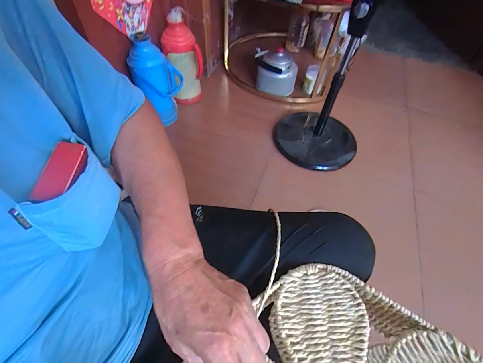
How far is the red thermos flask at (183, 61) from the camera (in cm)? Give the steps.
Edge pixels: (170, 10), (195, 102)
Physical size ≈ 43.0 cm
Size in pixels = √((195 - 170)² + (102 - 10)²) = 95 px
Focal length ≈ 250 px
Distance = focal length · physical size / size in pixels = 250 · 43.0 / 95 = 113.2 cm
